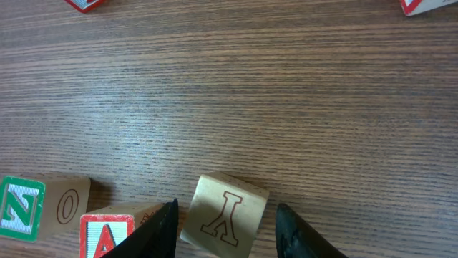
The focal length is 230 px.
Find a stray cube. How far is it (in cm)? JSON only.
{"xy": [227, 203], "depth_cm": 9.6}
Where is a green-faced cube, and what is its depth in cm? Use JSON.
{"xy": [21, 190], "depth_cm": 12.0}
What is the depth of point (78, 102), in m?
0.156
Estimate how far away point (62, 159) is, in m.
0.153
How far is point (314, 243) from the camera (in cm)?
6.2
